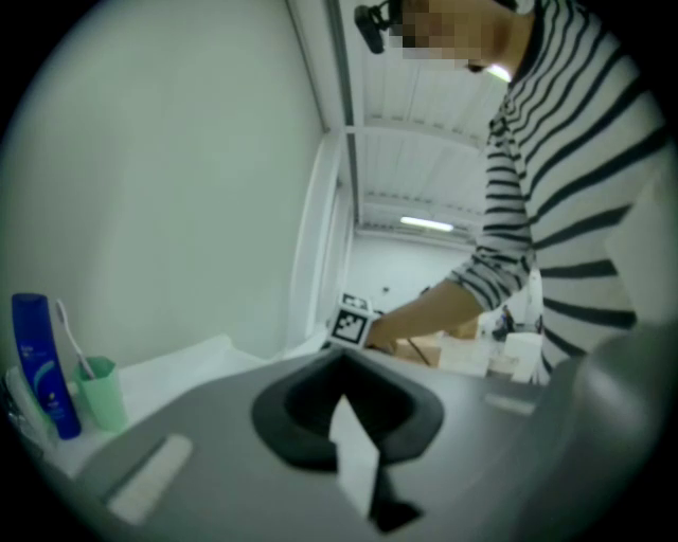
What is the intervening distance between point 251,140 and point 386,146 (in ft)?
5.51

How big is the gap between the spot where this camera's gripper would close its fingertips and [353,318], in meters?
0.15

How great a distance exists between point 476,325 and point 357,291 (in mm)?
2917

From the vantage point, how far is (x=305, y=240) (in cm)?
114.6

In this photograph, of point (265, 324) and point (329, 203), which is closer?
point (265, 324)

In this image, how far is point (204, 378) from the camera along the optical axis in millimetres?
258

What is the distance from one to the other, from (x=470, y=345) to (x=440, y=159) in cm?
354.1

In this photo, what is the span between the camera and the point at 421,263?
139.86 inches

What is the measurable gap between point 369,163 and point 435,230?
7.621ft

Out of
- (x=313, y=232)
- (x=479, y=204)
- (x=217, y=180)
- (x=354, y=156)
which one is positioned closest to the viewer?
(x=217, y=180)

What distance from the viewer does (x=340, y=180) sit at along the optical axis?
1999 mm

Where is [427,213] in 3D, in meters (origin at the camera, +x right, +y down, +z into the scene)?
(1.563, -1.005, 2.549)

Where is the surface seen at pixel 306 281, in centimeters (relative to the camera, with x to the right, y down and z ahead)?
(-23.4, 8.2, 112.8)

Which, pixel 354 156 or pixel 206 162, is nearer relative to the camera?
pixel 206 162

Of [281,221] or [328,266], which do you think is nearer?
[281,221]

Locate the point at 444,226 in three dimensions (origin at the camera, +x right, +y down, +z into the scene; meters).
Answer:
(1.963, -0.820, 2.629)

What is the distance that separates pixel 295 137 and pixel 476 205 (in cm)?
301.8

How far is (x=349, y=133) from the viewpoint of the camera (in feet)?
4.58

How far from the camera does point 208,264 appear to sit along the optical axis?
1.451ft

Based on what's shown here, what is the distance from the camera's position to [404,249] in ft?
11.87

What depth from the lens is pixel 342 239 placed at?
7.188ft

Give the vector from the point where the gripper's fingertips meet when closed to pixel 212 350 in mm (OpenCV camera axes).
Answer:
(-350, 166, 227)

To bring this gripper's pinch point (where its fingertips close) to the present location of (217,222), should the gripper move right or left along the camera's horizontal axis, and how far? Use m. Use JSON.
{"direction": "left", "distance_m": 0.421}

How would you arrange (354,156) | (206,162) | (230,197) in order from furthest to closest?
(354,156)
(230,197)
(206,162)

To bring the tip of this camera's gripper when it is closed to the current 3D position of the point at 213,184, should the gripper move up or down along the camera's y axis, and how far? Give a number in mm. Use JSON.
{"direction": "up", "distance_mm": 329}

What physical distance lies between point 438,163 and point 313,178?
1.65 meters

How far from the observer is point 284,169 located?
78.9 centimetres
